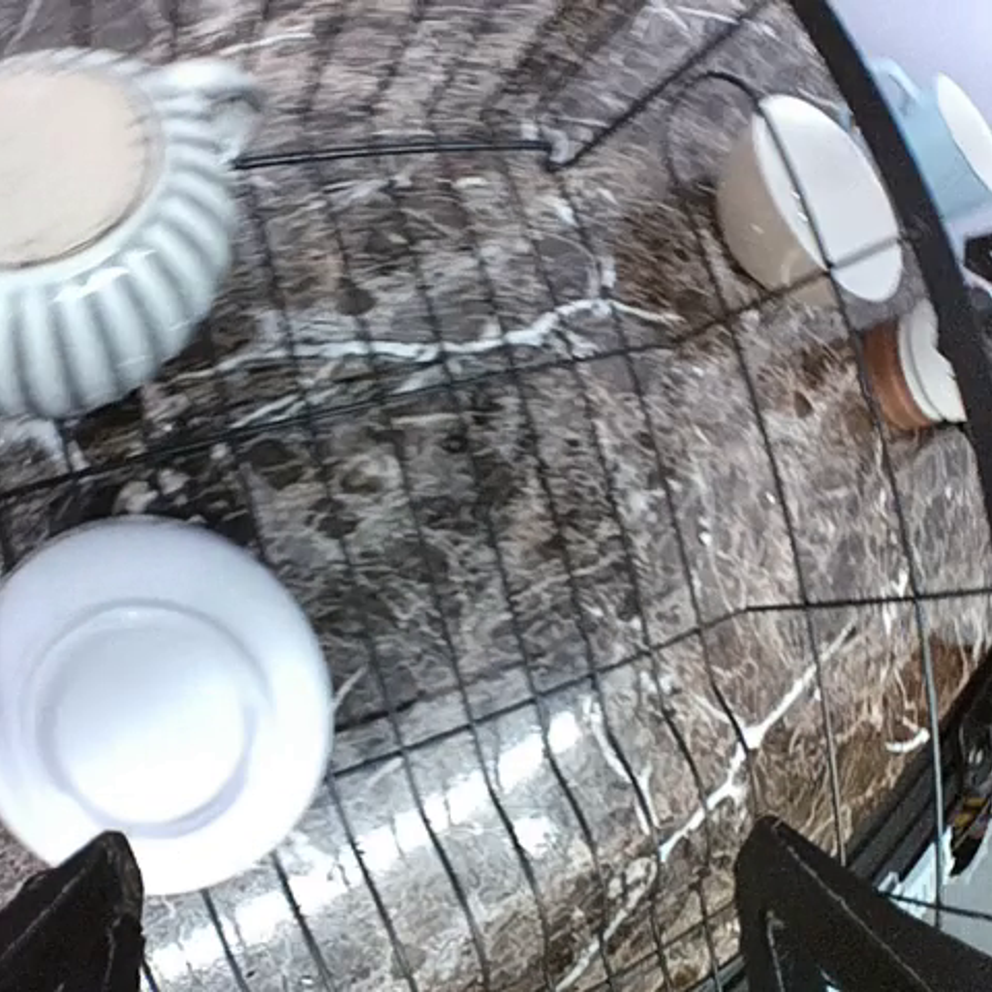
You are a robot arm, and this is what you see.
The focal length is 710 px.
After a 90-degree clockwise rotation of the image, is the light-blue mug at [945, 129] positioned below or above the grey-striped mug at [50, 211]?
below
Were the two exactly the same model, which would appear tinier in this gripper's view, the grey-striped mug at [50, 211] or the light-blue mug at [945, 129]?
the light-blue mug
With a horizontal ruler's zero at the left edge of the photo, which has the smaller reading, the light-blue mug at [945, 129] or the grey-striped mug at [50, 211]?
the grey-striped mug
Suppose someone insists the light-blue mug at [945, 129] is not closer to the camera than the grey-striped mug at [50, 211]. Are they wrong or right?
right
